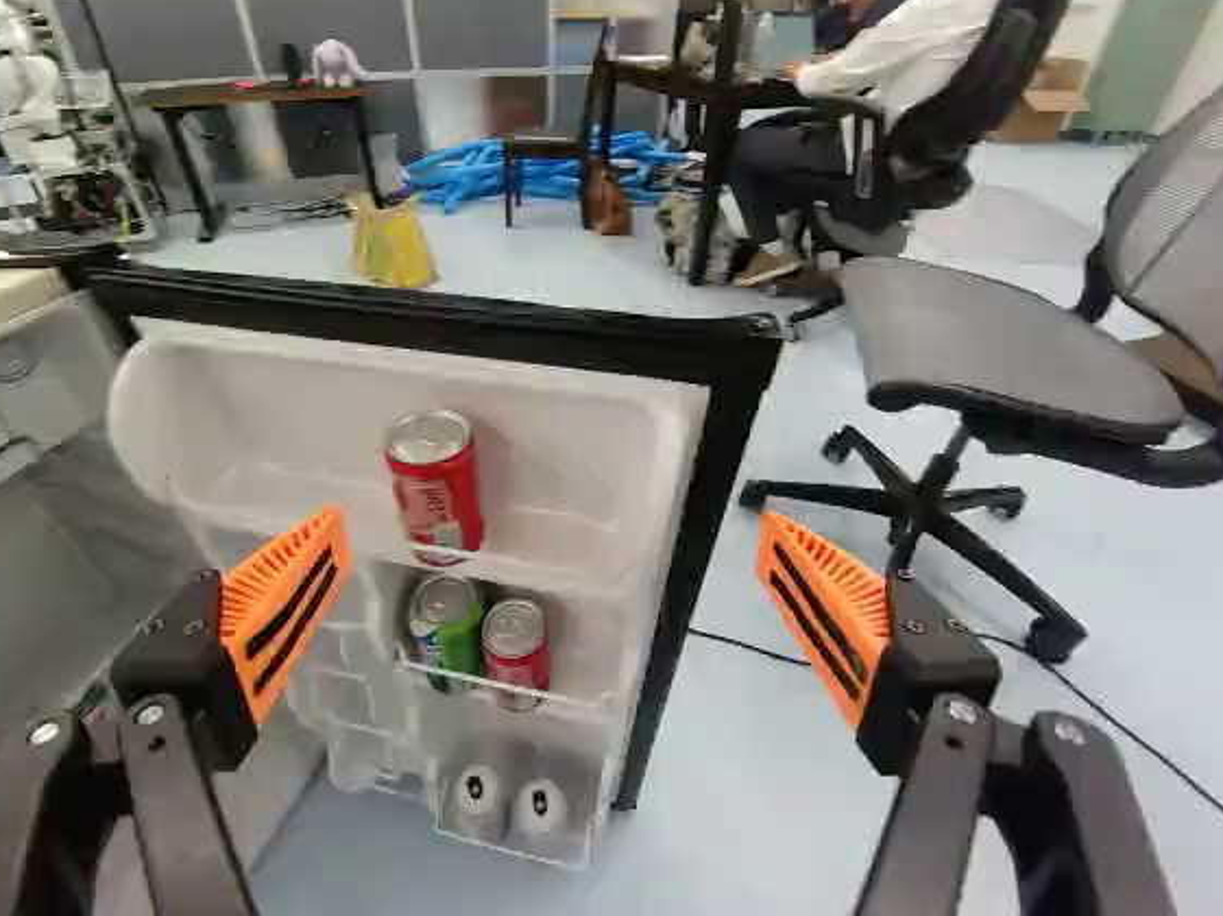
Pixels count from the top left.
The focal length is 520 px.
In a coordinate system for this image where y increases upward, would the green can at (447, 629) get a higher y value than the red can at (434, 483)? Format: JSON
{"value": "no"}
Plotting raw top-origin pixel (x, y) centers on a standard y-up chart, which point sits nearer the chart's top, the green can at (447, 629) or the red can at (434, 483)? Format: JSON
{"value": "the green can"}
